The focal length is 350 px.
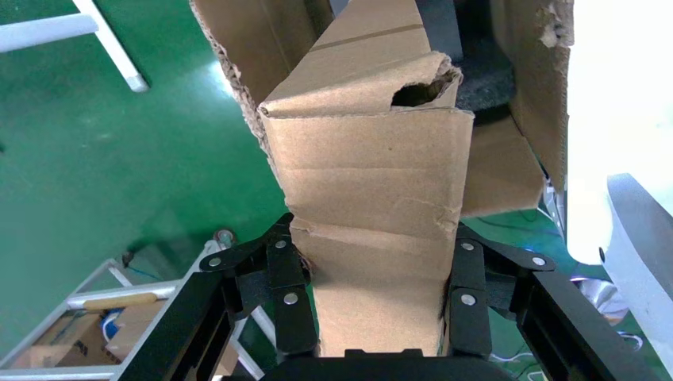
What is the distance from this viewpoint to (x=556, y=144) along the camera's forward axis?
318 millimetres

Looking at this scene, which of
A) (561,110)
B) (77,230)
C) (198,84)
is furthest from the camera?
(77,230)

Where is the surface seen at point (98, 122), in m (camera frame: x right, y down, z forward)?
(-1.034, -0.313, 1.483)

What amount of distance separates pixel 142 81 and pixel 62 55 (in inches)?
12.61

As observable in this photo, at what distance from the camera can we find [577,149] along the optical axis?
12.03 inches

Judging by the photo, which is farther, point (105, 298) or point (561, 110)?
point (105, 298)

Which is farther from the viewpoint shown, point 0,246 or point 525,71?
point 0,246

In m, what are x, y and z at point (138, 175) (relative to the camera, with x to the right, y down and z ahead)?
(-0.954, -0.095, 1.647)

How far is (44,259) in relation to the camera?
2.259 meters

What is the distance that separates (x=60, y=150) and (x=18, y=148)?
0.766 ft

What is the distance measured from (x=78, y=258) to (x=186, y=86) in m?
1.618

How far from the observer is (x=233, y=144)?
1.446m

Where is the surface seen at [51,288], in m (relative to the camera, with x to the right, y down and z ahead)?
(-2.077, 0.681, 2.482)

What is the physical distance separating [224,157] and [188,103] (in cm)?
26.3

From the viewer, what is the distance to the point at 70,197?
1.830 metres

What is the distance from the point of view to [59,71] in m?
1.358

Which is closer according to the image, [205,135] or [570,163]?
[570,163]

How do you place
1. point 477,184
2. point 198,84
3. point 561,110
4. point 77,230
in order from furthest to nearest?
point 77,230 → point 198,84 → point 477,184 → point 561,110

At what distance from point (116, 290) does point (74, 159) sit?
0.671m

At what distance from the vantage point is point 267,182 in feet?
5.080

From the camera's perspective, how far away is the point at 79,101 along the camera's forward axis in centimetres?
143.2

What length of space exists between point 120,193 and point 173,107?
675mm

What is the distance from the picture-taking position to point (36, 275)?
7.884 feet
